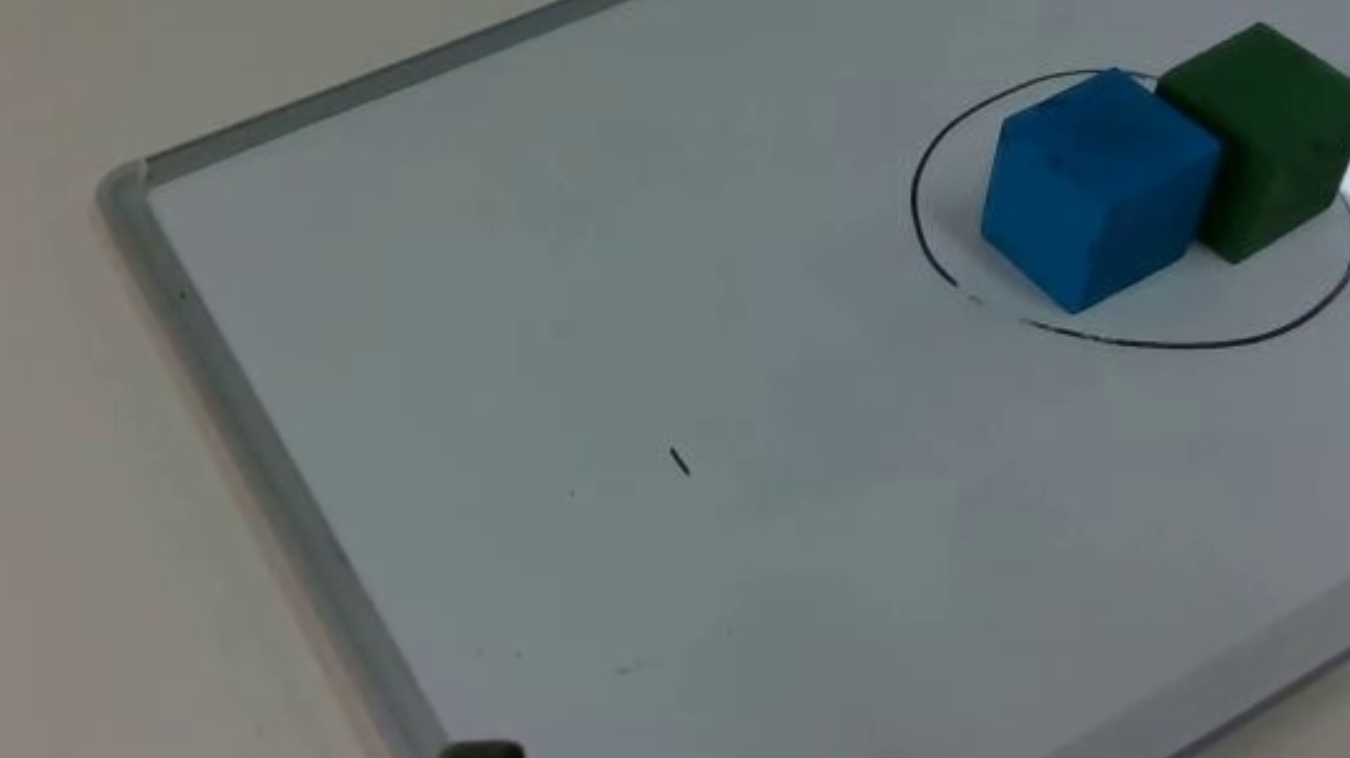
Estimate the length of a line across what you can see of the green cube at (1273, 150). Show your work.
True size: about 6.6 cm
Edge pixels: (1218, 45), (1309, 219)
Size in pixels = sqrt((1309 - 1218)^2 + (219 - 45)^2) = 196 px
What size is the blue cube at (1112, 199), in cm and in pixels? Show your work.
True size: about 7.5 cm
Edge pixels: (1017, 116), (1178, 257)
Size in pixels = sqrt((1178 - 1017)^2 + (257 - 116)^2) = 214 px
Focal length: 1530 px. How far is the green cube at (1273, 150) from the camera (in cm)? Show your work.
Depth = focal length * true size / size in pixels = 1530 * 6.6 / 196 = 51.5 cm
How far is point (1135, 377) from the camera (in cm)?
49.7
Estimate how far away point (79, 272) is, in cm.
56.9
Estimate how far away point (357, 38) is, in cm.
65.5
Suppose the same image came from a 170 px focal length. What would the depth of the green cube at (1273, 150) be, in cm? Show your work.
Depth = focal length * true size / size in pixels = 170 * 6.6 / 196 = 5.7 cm
